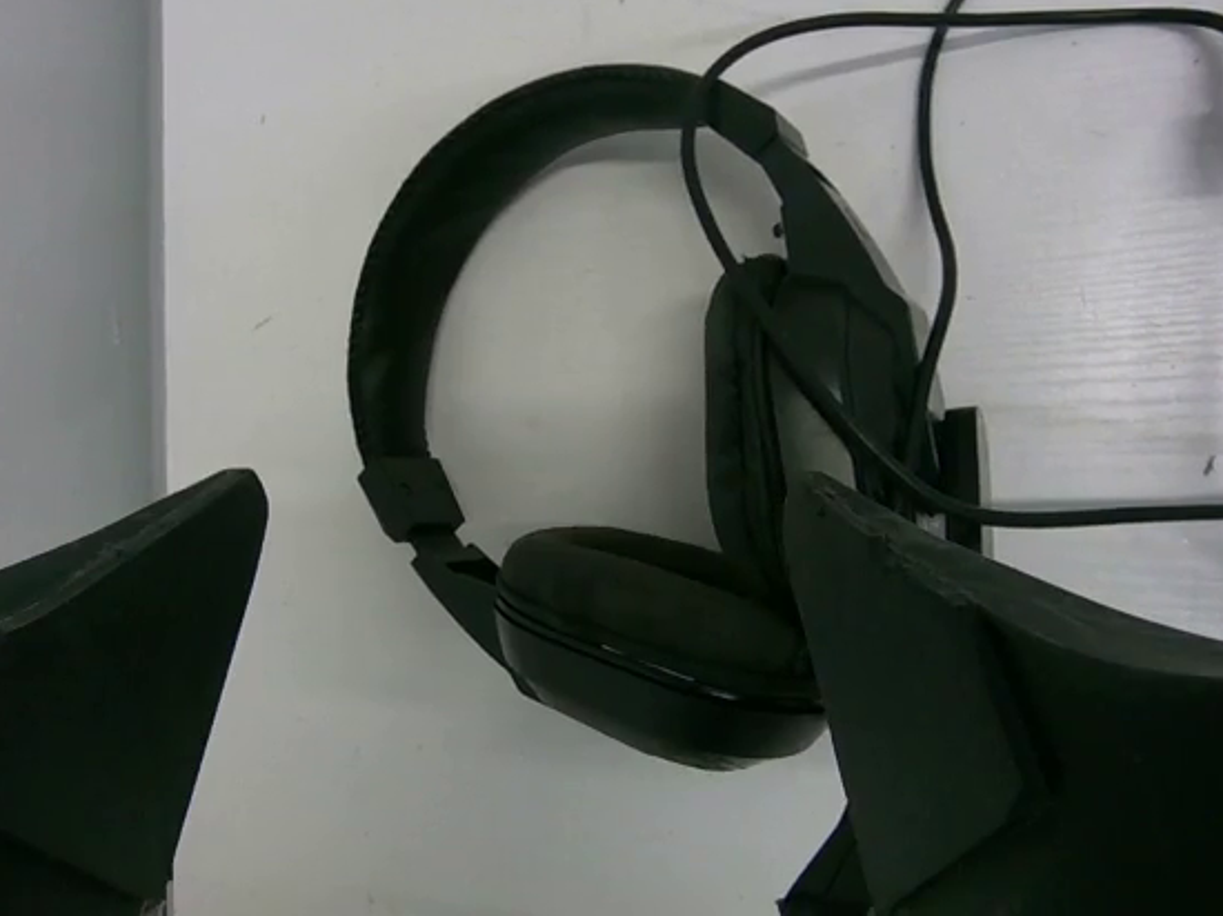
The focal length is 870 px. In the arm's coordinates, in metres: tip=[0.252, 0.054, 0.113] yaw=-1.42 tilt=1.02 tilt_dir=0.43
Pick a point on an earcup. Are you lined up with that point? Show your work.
Earcup: at (652, 599)
Going straight down, the gripper lands at: (693, 475)
Offset right in the image: about 0.012 m (measured parallel to the ground, though from here the point appears left of the landing spot)
Offset up in the image: about -0.024 m
Image right, in the arm's axes = (cos(yaw), sin(yaw)) = (cos(-1.42), sin(-1.42)) = (0.150, -0.989)
Image up, in the arm's axes = (-sin(yaw), cos(yaw)) = (0.989, 0.150)
Move = offset right * image right + offset up * image up = 0.012 * (0.150, -0.989) + (-0.024) * (0.989, 0.150) = (-0.022, -0.015) m
Target = tip + move = (0.252, 0.054) + (-0.022, -0.015) = (0.230, 0.039) m
Length of the move = sqrt((-0.022)^2 + (-0.015)^2) = 0.027 m
Lined up (within 0.02 m)? 0.027 >= 0.02, so no
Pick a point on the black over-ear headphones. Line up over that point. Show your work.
Black over-ear headphones: at (668, 643)
Going straight down, the gripper lands at: (693, 475)
Offset right in the image: about 0.015 m (measured parallel to the ground, though from here the point appears left of the landing spot)
Offset up in the image: about -0.032 m
Image right, in the arm's axes = (cos(yaw), sin(yaw)) = (cos(-1.42), sin(-1.42)) = (0.150, -0.989)
Image up, in the arm's axes = (-sin(yaw), cos(yaw)) = (0.989, 0.150)
Move = offset right * image right + offset up * image up = 0.015 * (0.150, -0.989) + (-0.032) * (0.989, 0.150) = (-0.029, -0.020) m
Target = tip + move = (0.252, 0.054) + (-0.029, -0.020) = (0.223, 0.034) m
Length of the move = sqrt((-0.029)^2 + (-0.020)^2) = 0.035 m
Lined up before the move (within 0.02 m)? 0.035 >= 0.02, so no
